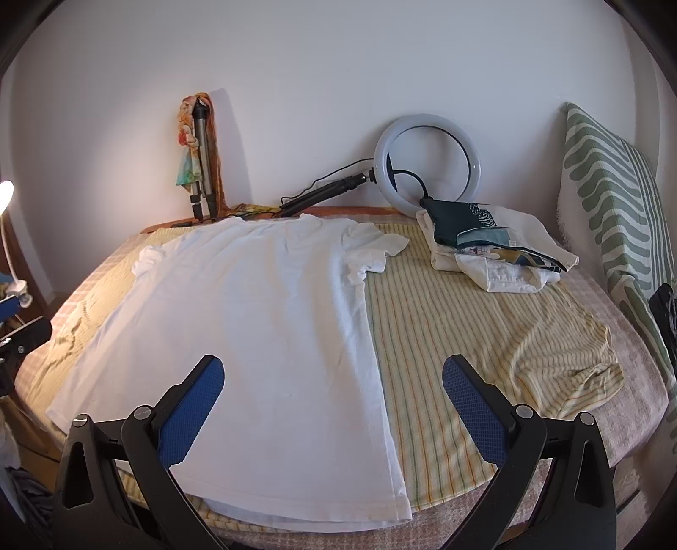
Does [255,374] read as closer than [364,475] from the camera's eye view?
No

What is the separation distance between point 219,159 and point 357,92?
358 mm

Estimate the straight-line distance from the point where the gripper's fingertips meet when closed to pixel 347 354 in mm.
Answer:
129

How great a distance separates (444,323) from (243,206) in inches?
21.86

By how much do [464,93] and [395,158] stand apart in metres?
0.251

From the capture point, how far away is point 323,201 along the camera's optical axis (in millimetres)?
619

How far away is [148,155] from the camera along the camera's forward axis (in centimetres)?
54.3

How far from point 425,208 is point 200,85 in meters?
0.609

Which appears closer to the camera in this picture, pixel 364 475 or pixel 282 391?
pixel 364 475

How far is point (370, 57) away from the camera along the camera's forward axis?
0.412 meters

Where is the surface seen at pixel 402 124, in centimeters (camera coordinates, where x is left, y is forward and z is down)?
(-15.1, 48.3, -34.2)

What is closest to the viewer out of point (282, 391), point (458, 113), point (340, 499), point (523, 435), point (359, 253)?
point (523, 435)

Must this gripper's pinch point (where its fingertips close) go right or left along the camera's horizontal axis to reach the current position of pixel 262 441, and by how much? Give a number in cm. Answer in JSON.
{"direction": "left", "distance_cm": 6.1}

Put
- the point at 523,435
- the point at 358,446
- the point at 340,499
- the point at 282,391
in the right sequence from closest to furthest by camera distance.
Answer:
the point at 523,435 < the point at 340,499 < the point at 358,446 < the point at 282,391

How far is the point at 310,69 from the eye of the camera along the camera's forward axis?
17.15 inches

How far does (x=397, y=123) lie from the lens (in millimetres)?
485

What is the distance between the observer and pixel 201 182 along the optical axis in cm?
54.5

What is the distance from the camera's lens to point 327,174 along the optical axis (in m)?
0.588

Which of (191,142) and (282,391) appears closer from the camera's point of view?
(282,391)

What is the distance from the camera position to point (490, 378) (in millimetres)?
218

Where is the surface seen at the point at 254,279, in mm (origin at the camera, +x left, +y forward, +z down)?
(116, 369, -2)

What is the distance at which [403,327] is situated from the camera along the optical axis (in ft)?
0.952

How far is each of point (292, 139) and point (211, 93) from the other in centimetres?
25.0

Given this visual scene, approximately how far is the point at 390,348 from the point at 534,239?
32.5 centimetres

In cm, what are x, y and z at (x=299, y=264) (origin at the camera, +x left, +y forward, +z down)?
(5.3, 39.7, -2.5)

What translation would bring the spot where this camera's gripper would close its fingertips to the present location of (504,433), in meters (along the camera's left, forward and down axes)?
(-0.048, -0.076, 0.008)

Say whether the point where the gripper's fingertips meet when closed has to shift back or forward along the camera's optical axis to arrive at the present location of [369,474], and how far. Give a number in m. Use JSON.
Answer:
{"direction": "forward", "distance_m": 0.030}
